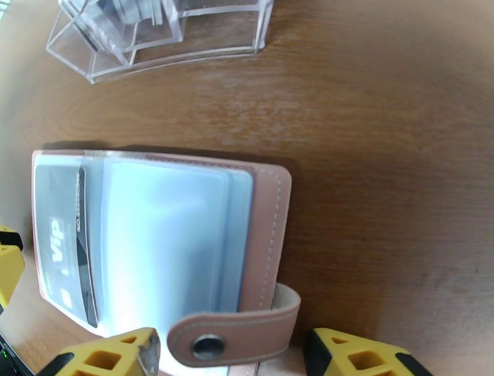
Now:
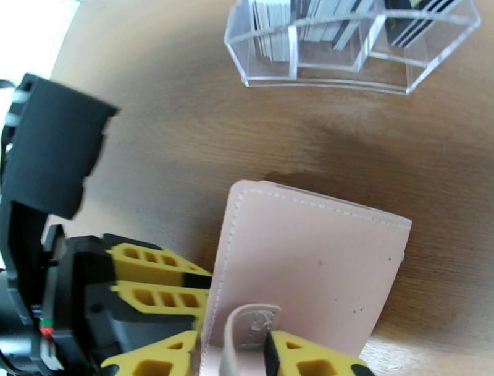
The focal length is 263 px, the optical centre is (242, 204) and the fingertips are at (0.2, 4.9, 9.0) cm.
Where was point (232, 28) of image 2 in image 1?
[52, 30]
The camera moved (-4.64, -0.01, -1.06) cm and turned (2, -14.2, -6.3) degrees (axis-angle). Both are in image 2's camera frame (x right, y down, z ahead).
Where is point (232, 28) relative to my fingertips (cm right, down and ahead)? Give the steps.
Match in image 1: (52, 30)
Lens distortion: too large to triangulate
Depth by eye ≈ 9.1 cm
Right of the camera ≈ -0.4 cm
Down from the camera ≈ -7.4 cm
Offset = (right, down, depth) − fingertips = (-0.4, -7.4, 9.1) − (0.2, 4.9, 9.0) = (-0.6, -12.3, 0.1) cm
Between the fingers? no
